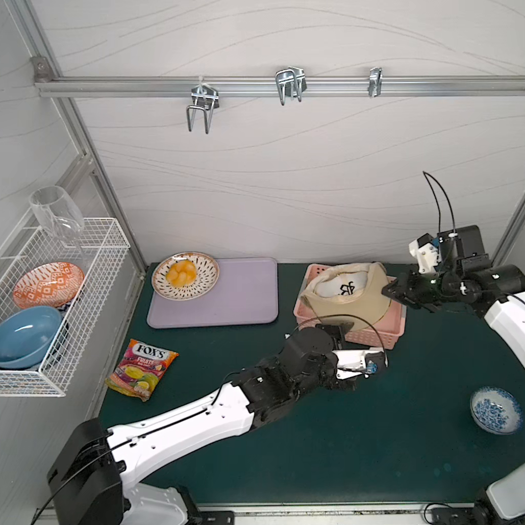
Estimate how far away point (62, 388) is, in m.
0.60
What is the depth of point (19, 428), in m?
0.73
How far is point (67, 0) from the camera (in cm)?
93.9
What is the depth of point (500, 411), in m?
0.90
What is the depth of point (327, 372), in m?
0.64
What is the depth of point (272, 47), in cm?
78.4
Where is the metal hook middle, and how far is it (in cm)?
(296, 81), 76.8 cm
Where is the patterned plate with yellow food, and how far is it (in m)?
(179, 276), 1.155 m
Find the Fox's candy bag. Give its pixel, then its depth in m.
(143, 363), 0.982 m
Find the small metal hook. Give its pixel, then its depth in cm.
(375, 83), 79.7 cm
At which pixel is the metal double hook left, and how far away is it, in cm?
(206, 97), 79.8 cm
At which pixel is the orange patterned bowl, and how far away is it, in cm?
(55, 283), 72.6 cm
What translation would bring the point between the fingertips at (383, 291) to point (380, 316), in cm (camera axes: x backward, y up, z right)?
2.7, -5.2, -1.2
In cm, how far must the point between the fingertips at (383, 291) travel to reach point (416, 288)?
10.9
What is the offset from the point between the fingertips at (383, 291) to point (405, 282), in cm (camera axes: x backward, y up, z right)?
10.8, 1.4, 1.7
